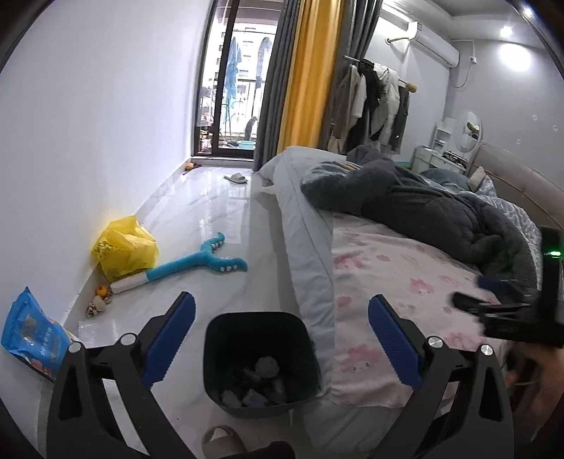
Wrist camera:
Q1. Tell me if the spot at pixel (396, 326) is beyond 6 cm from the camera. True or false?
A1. true

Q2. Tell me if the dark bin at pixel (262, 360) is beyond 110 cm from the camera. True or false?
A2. false

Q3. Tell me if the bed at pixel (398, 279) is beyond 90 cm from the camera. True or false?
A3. false

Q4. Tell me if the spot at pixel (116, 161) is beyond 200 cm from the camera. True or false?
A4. false

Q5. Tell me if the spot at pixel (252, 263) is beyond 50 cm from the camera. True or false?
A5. true

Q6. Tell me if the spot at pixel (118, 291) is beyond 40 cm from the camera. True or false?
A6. true

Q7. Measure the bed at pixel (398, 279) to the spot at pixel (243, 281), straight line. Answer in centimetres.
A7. 67.6 cm

